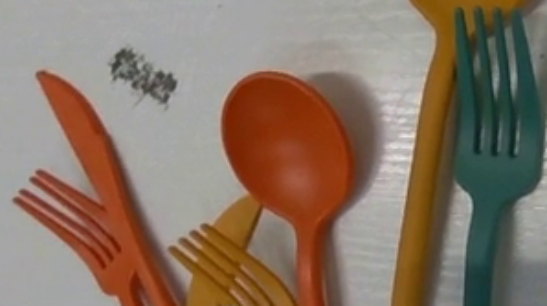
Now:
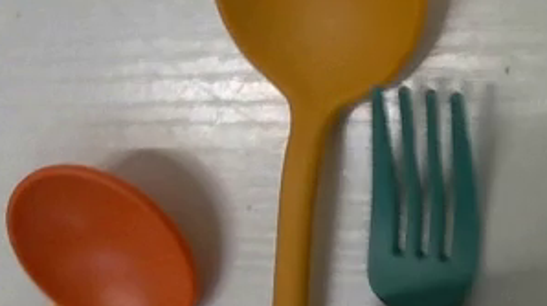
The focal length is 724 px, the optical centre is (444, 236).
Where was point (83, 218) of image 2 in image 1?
[275, 117]
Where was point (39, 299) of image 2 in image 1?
[234, 188]
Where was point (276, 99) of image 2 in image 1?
[426, 32]
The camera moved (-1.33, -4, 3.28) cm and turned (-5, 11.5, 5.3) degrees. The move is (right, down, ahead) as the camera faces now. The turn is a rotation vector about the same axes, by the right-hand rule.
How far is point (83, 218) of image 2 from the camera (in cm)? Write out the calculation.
In image 1: (275, 117)
Lens distortion: small
Corrected for the turn = (275, 117) rotated by (5, -11.5, -5.3) degrees = (92, 64)
Disparity in y = 64 - 218 = -154 px
Pixels from centre = 64 - 236 = -172 px
Depth = (focal length · move down - pixels from centre · move ahead) / disparity = (724 · (-4) - (-172) · 3.28) / (-154) = (-2896 - (-564.16)) / (-154) = -2331.84 / (-154) = 15.1 cm
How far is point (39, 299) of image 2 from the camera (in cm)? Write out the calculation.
In image 1: (234, 188)
Lens distortion: small
Corrected for the turn = (234, 188) rotated by (5, -11.5, -5.3) degrees = (54, 146)
Disparity in y = 146 - 299 = -153 px
Pixels from centre = 146 - 236 = -90 px
Depth = (focal length · move down - pixels from centre · move ahead) / disparity = (724 · (-4) - (-90) · 3.28) / (-153) = (-2896 - (-295.2)) / (-153) = -2600.8 / (-153) = 17.0 cm
